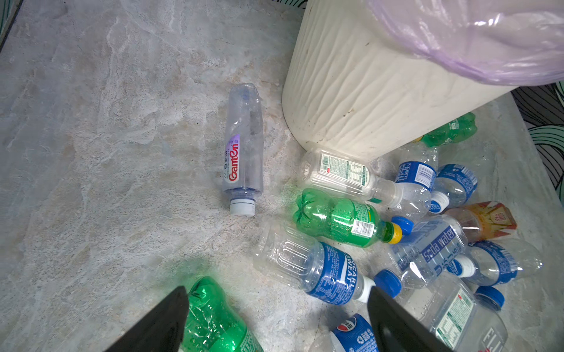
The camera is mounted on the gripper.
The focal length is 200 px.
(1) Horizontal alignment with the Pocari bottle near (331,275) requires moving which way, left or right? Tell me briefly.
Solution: Right.
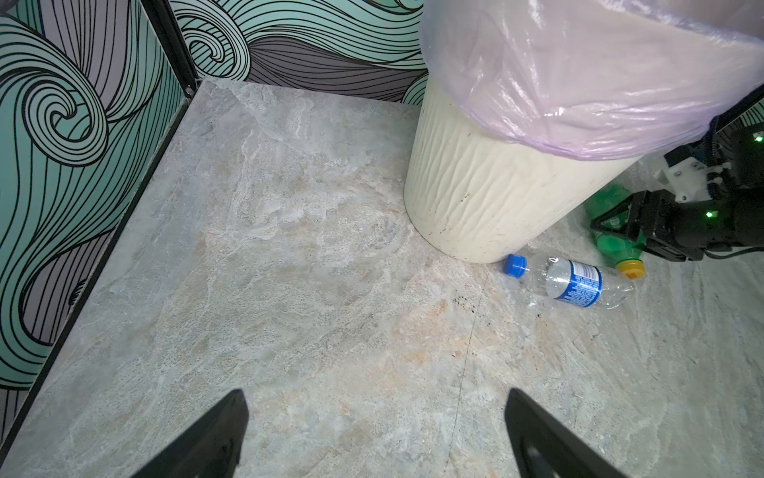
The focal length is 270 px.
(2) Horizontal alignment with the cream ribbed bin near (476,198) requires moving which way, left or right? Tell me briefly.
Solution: Right.
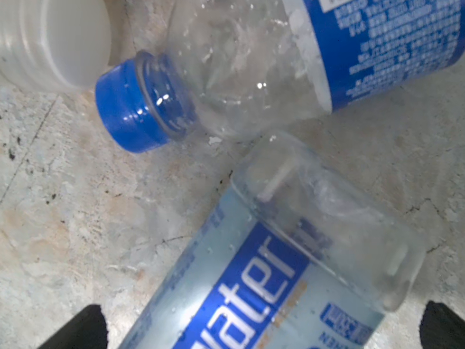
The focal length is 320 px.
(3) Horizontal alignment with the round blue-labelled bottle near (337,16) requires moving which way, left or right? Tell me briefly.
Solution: Right.
